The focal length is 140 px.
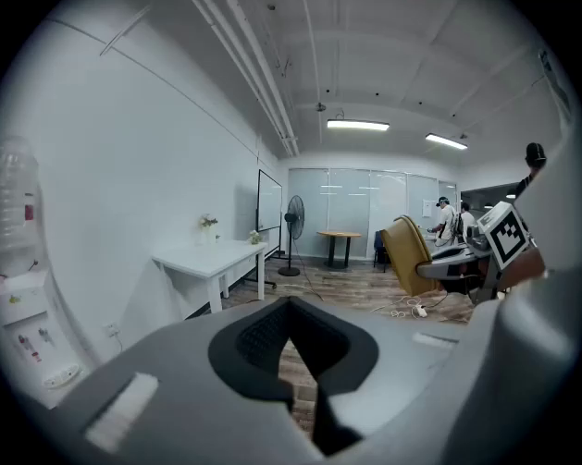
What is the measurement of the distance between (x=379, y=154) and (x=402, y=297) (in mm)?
3641

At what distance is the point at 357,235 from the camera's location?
108.01 inches

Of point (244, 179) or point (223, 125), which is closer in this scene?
point (223, 125)

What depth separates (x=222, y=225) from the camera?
1613mm

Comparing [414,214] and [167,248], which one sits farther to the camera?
[414,214]

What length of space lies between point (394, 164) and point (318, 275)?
3.71 m

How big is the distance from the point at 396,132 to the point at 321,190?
9.650ft

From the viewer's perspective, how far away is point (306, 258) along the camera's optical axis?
3.66 meters

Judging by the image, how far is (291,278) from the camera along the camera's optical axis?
2.36 metres

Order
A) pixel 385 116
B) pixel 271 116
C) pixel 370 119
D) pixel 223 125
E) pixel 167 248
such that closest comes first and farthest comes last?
pixel 167 248 < pixel 223 125 < pixel 271 116 < pixel 385 116 < pixel 370 119

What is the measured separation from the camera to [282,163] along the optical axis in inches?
146.54

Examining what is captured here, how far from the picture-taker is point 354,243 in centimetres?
356.9

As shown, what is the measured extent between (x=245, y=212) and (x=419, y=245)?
2204 mm

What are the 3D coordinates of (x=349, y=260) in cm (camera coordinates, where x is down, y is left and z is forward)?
(75.6, -157.3, 357.3)

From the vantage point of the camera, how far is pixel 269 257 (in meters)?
3.39

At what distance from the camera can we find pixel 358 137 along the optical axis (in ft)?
10.77

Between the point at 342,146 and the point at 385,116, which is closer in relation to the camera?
the point at 385,116

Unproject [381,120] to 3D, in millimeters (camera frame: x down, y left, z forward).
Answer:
(-2862, -2313, 2592)

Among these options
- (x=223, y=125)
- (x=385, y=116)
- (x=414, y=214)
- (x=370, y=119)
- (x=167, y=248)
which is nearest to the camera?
(x=167, y=248)

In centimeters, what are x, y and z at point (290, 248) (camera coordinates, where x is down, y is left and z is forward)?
(29.8, 1.8, 262.2)

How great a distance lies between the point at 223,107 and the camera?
130.4 cm

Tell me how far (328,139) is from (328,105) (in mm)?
1056

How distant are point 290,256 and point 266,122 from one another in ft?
9.96
